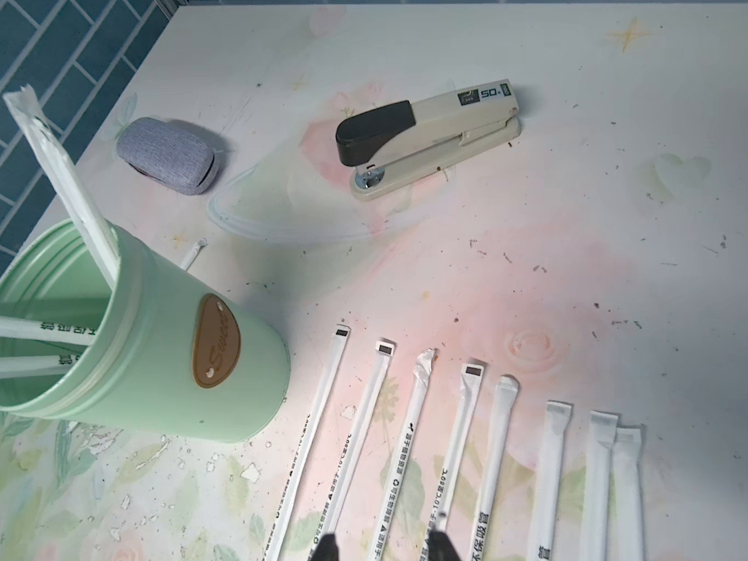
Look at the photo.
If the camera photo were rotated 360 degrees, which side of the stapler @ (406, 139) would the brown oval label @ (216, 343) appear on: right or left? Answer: left
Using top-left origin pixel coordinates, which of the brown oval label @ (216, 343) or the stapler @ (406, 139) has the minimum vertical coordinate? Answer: the stapler
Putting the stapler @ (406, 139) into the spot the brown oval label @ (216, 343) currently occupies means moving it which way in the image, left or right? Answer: left
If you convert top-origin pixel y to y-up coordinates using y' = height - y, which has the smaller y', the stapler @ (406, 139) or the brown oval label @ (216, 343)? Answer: the brown oval label
